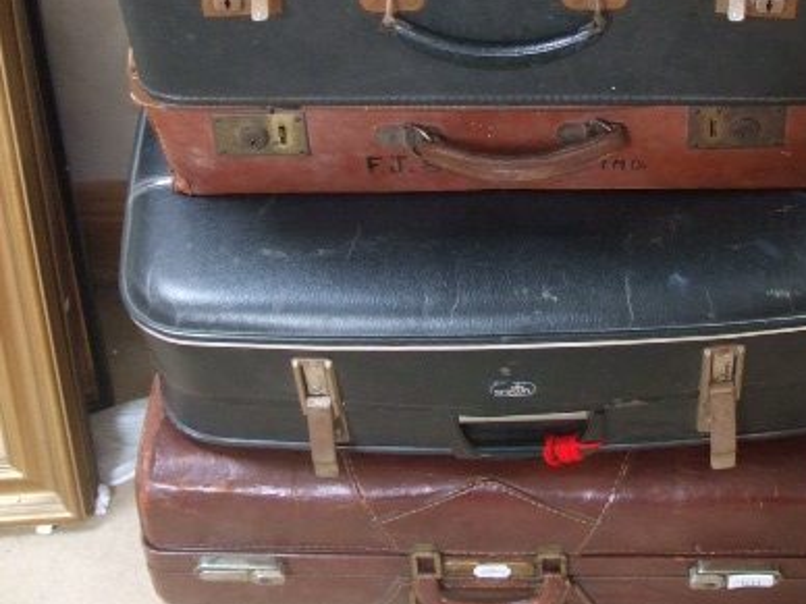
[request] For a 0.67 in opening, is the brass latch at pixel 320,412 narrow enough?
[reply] Nope
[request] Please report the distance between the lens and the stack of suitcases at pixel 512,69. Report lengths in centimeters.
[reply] Somewhere near 168.4 cm.
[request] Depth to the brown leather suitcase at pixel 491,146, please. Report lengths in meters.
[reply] Around 1.752 m.
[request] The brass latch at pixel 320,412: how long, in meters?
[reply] Roughly 0.100 m.
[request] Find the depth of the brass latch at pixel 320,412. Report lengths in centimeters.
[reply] The brass latch at pixel 320,412 sits about 182.2 cm away.
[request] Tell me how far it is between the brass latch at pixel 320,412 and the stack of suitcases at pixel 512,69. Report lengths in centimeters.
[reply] Estimated: 35.3 cm.
